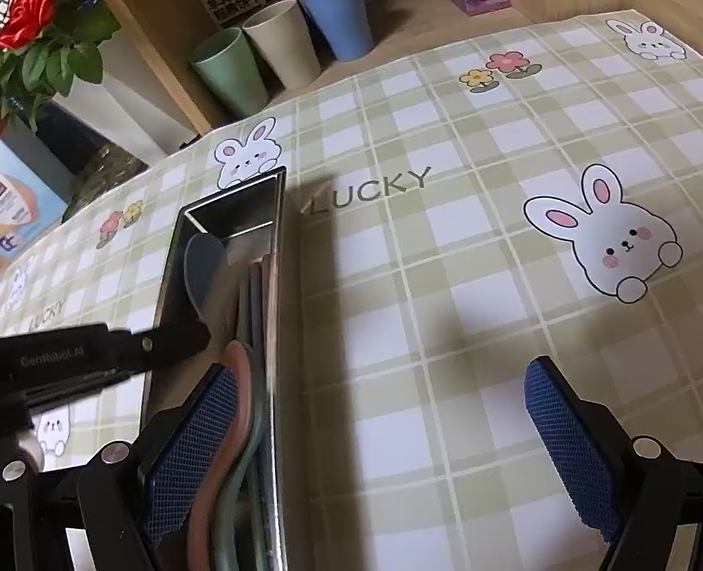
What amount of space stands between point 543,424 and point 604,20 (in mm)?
448

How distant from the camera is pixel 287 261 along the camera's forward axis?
9.36 inches

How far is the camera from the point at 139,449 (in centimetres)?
7.6

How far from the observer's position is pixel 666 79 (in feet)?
0.783

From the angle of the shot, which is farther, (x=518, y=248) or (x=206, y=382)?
(x=518, y=248)

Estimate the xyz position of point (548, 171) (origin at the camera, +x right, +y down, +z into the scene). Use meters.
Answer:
(0.130, -0.075, 0.238)

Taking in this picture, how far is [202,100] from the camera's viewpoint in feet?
1.336

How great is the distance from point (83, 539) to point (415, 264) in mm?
331

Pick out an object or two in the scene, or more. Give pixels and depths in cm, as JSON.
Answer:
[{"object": "long steel tray", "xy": [280, 353], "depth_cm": 19.7}]

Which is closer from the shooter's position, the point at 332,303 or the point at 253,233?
the point at 332,303

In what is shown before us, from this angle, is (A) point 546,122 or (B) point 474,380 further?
(A) point 546,122

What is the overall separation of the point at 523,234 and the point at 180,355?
0.659ft

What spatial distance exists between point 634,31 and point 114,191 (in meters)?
0.653

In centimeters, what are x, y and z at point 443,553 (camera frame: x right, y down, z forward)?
(4.0, 12.4, 15.3)

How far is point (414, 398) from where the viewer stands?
198 millimetres

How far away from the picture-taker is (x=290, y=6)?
39.4cm

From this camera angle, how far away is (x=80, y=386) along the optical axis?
4.83 inches

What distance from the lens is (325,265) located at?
264mm
